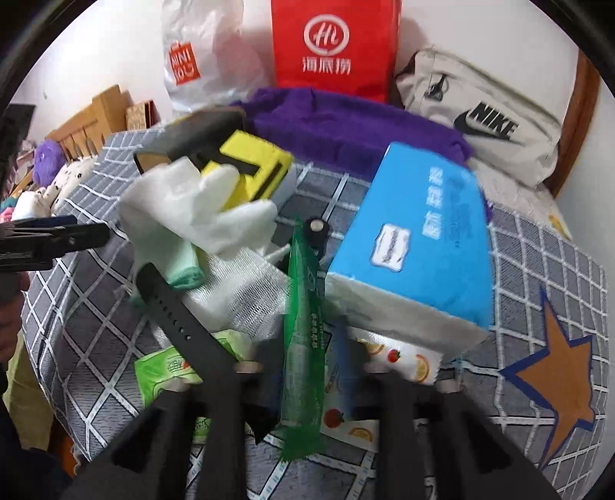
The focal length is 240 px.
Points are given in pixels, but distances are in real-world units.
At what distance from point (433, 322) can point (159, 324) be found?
5.63 inches

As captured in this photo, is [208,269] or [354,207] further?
[354,207]

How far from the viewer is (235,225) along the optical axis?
0.136 meters

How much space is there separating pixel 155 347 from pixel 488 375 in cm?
22.8

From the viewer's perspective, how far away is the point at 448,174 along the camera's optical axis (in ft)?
0.492

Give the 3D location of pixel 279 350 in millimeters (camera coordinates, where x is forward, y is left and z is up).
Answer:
(93, 14, -37)

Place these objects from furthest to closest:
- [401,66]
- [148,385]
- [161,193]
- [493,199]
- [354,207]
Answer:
[401,66]
[493,199]
[354,207]
[161,193]
[148,385]

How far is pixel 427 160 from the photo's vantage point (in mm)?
162

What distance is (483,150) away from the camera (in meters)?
0.292

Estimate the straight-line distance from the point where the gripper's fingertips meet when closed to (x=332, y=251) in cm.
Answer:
7.0

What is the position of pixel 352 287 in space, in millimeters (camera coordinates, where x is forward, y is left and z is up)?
(105, -18, -12)

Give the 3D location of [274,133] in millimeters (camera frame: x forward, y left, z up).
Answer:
(245, 44, 149)

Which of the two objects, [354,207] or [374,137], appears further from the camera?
[374,137]

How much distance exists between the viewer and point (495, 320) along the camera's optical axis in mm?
141

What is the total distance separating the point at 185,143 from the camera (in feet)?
0.594

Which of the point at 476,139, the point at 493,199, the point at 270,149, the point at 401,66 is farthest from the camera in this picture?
the point at 401,66

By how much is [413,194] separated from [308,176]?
0.131m

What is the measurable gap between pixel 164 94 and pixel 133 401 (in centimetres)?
88.2

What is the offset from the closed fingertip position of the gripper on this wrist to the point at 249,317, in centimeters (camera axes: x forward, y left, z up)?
(0.3, 3.8, 0.4)

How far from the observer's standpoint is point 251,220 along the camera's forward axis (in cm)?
14.1

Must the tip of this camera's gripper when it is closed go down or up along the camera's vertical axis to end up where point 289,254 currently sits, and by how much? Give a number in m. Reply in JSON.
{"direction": "up", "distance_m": 0.042}

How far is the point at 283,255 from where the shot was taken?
155mm

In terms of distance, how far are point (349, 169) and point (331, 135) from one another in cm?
4.2

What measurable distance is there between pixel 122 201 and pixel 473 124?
1.510 feet

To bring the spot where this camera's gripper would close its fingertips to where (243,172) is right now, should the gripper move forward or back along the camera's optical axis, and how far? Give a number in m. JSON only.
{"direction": "forward", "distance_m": 0.028}

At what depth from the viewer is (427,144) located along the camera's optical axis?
0.288 metres

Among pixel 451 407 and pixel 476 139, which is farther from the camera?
pixel 476 139
